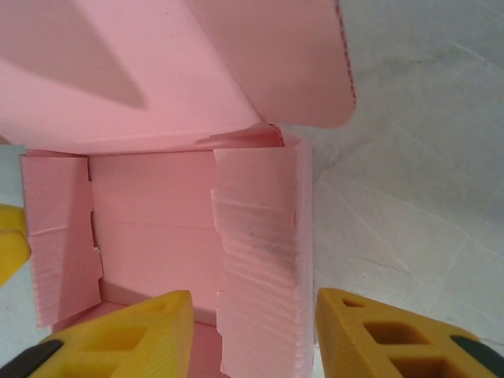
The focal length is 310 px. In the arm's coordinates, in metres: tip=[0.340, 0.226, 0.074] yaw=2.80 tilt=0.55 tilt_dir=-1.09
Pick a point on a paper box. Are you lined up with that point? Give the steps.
Paper box: at (165, 183)
Going straight down, the gripper lands at: (305, 251)
Gap right in the image ≈ -0.081 m
Gap up in the image ≈ 0.032 m
Image right, in the arm's axes = (cos(yaw), sin(yaw)) = (cos(2.80), sin(2.80)) = (-0.942, 0.335)
Image up, in the arm's axes = (-sin(yaw), cos(yaw)) = (-0.335, -0.942)
Move = gap right * image right + gap up * image up = -0.081 * (-0.942, 0.335) + 0.032 * (-0.335, -0.942) = (0.066, -0.057) m
Goal = tip + move = (0.340, 0.226) + (0.066, -0.057) = (0.406, 0.169) m
Distance to move = sqrt(0.066^2 + (-0.057)^2) = 0.087 m
Lined up (within 0.02 m)? 0.087 >= 0.02, so no
